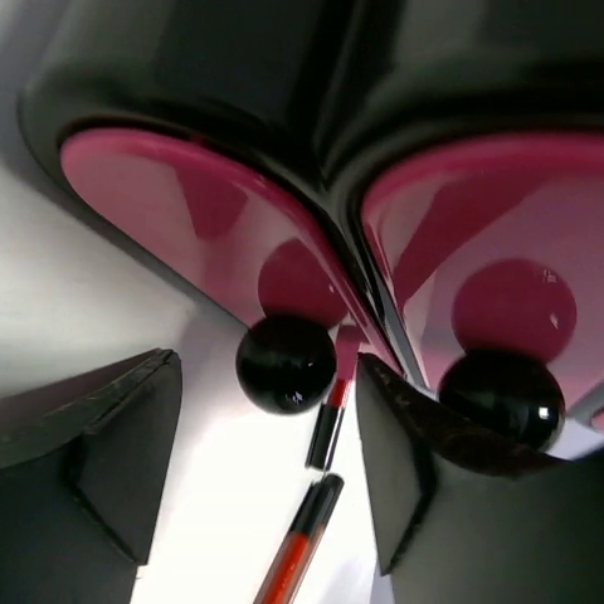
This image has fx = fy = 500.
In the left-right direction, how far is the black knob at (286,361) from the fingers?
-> right 0.006 m
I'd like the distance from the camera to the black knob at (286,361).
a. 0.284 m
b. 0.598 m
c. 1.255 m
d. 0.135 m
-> d.
